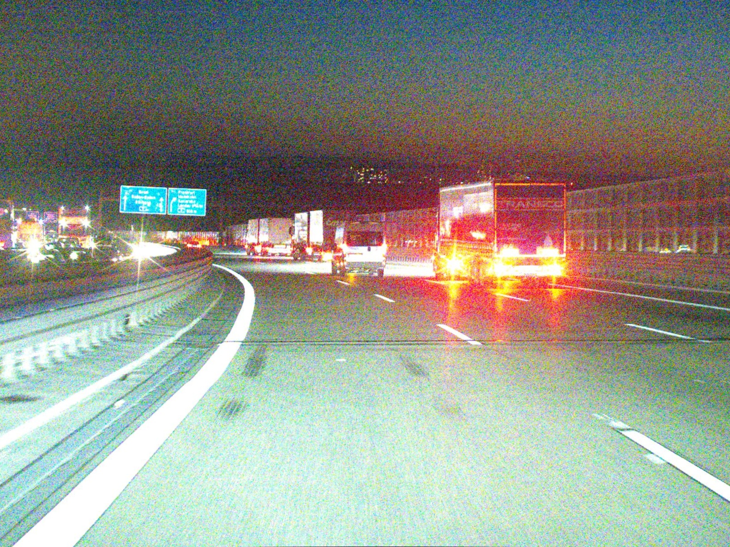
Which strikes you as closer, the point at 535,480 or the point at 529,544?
the point at 529,544

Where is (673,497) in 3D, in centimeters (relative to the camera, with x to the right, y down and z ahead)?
(196, 141, 993)

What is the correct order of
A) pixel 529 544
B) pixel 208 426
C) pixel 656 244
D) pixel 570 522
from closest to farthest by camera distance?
pixel 529 544 < pixel 570 522 < pixel 208 426 < pixel 656 244

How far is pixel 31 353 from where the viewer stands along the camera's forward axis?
48.1 ft

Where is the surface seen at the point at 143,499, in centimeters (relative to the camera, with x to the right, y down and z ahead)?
(-139, 141, 978)

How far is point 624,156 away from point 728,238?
5.19m

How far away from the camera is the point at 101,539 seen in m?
8.44

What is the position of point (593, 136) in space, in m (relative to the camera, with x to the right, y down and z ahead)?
(7.75, -4.61, 53.00)

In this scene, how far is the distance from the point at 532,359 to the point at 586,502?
42.7ft

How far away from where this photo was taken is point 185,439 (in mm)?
12842

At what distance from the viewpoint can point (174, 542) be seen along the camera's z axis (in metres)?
8.45

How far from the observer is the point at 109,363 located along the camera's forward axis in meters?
19.8

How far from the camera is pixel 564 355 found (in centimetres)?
2347

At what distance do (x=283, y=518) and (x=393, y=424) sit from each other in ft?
16.8

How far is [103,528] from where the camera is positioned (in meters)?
8.76

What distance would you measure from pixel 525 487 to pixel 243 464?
2.28 metres

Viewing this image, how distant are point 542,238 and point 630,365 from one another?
3205cm

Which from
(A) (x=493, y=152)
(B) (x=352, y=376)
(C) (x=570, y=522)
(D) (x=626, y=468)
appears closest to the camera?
(C) (x=570, y=522)

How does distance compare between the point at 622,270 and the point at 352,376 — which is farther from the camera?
the point at 622,270

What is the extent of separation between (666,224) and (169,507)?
57.2 metres

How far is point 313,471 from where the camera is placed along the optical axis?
11.0 m

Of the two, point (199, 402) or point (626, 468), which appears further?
point (199, 402)

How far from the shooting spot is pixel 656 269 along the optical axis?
60.7 metres
